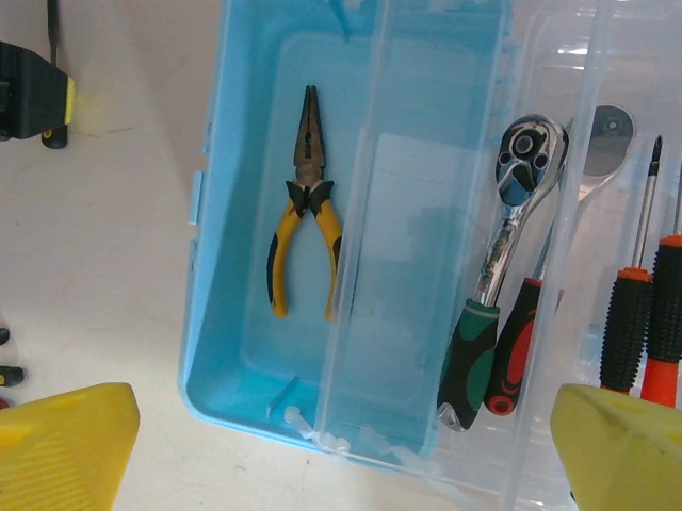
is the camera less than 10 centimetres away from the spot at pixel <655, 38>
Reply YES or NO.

NO.

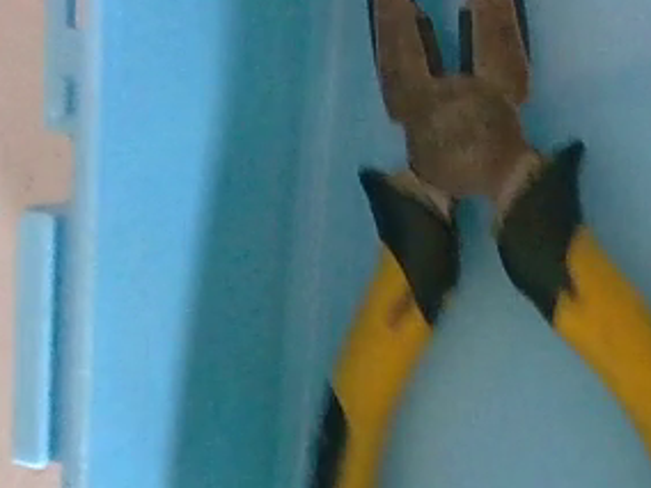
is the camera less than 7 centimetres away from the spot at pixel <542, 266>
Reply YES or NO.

NO.

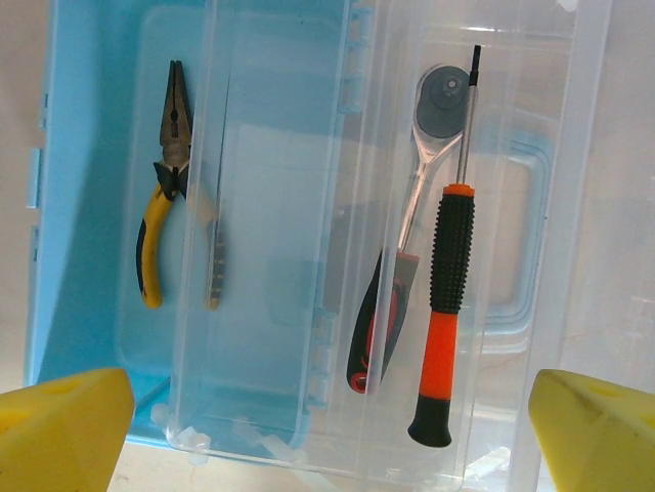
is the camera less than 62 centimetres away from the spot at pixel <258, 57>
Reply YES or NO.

YES.

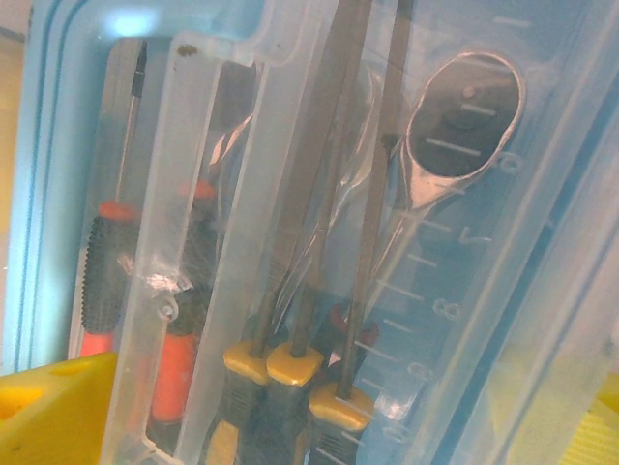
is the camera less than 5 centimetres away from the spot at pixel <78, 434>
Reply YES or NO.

NO.

